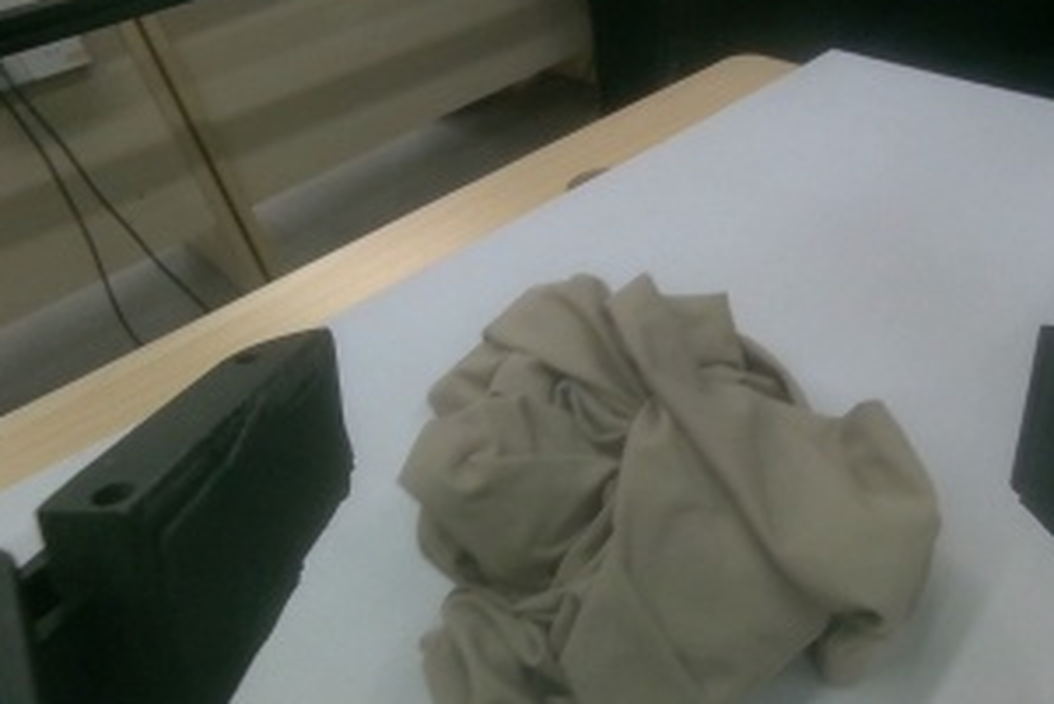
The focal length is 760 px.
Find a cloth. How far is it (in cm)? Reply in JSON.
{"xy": [660, 506], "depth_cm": 22.8}
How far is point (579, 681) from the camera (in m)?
0.210
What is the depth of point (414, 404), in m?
0.372
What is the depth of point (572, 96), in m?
2.300
